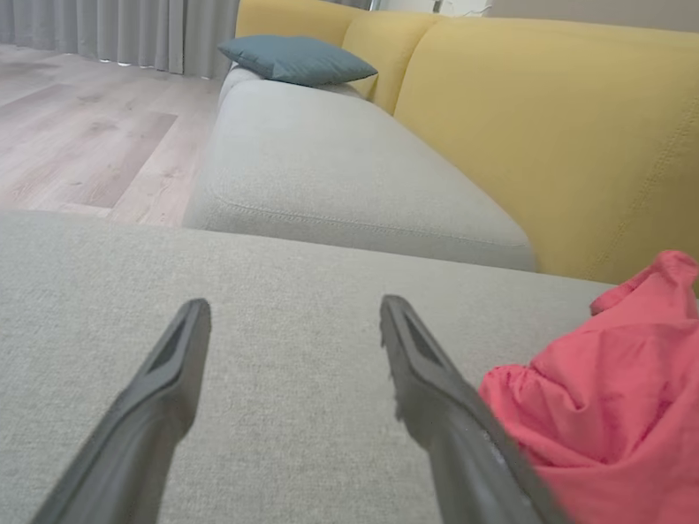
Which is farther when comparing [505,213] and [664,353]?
[505,213]

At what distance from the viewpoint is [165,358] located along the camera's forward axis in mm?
79

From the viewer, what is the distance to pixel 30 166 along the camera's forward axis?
4.159ft

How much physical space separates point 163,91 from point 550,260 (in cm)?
261.4

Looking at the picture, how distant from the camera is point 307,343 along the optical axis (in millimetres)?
296

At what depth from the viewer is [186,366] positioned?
79mm

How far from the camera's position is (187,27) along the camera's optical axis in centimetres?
321.3

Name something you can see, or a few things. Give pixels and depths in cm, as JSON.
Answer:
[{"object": "garment", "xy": [647, 432], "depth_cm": 20.6}]

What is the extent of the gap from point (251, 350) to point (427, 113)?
3.999ft

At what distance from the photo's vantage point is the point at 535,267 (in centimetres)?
76.7

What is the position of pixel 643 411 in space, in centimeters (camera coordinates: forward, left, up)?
(21.0, -13.5, -6.9)

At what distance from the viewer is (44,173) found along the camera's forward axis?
1252 millimetres

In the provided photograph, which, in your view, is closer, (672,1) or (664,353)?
(664,353)

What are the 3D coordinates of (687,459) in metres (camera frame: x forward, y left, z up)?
(0.194, -0.143, -0.084)

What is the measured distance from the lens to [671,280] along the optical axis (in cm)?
34.8

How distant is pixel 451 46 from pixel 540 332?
3.689ft

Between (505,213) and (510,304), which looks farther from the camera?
(505,213)
